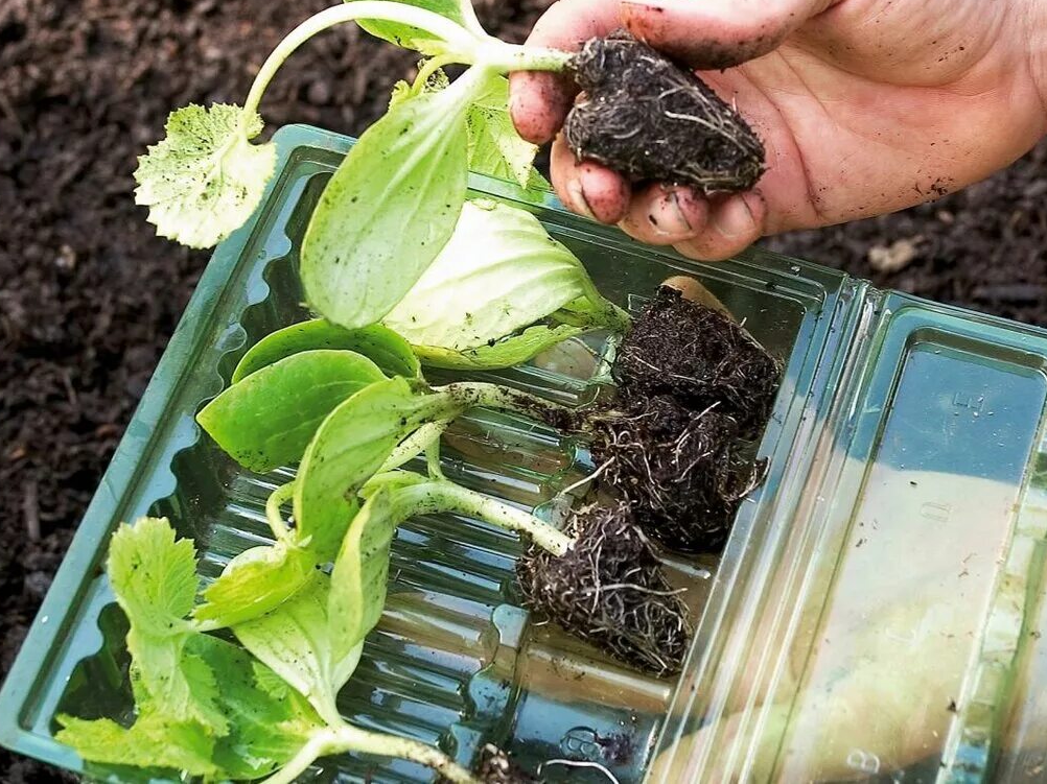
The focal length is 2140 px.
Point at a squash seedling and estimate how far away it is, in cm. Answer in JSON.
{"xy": [432, 122], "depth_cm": 54.0}
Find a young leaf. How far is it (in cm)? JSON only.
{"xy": [387, 210], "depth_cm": 53.0}
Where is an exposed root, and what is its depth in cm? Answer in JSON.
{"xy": [657, 120], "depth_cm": 53.1}
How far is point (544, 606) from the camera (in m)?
0.547
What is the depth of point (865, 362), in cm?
58.7
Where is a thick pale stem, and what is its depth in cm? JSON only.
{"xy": [361, 12], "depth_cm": 55.4}
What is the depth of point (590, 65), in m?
0.538
